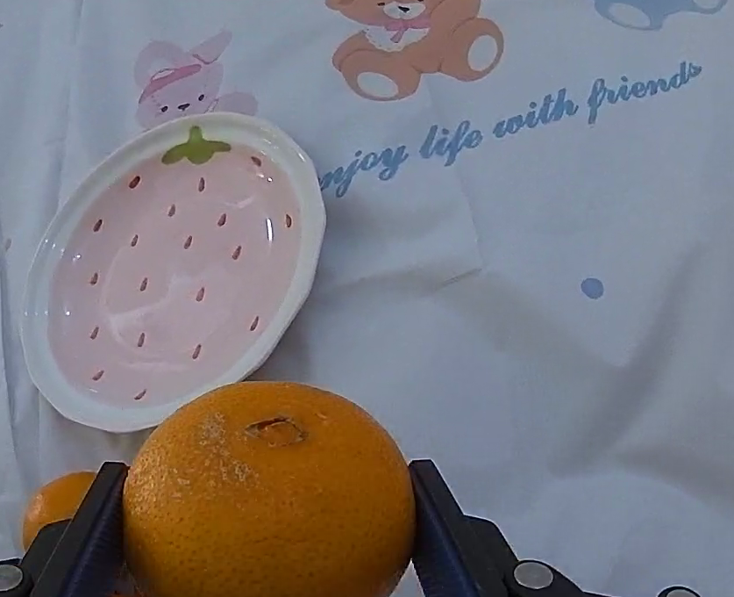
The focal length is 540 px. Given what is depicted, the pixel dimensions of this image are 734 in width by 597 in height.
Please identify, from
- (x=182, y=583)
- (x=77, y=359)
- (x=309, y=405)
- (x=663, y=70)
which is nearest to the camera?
(x=182, y=583)

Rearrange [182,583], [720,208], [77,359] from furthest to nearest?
[77,359], [720,208], [182,583]

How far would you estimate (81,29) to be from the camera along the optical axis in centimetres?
42.1

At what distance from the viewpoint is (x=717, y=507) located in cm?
16.7

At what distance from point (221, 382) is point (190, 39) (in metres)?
0.290

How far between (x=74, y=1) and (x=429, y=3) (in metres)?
0.379

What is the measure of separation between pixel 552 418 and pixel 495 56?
0.661 ft

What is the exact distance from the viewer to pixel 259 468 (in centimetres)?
9.4

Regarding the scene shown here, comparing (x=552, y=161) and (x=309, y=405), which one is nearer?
(x=309, y=405)

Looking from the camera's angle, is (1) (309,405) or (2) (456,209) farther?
(2) (456,209)

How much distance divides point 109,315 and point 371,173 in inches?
7.01

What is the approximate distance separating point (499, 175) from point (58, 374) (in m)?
0.261

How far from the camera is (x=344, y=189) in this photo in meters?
0.281

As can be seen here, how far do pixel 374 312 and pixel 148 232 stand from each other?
0.169 metres

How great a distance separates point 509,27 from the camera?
0.955 ft

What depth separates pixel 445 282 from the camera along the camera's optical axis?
0.792 feet

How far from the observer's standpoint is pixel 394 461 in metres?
0.107

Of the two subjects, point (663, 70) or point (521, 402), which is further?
point (663, 70)

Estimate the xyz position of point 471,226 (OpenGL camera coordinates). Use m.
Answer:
(0.049, 0.033, -0.249)

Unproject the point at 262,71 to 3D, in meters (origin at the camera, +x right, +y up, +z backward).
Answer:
(-0.065, 0.154, -0.337)

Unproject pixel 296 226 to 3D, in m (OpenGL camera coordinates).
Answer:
(-0.036, 0.038, -0.279)

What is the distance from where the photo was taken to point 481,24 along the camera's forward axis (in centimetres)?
29.8

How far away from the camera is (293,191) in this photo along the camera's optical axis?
0.933ft
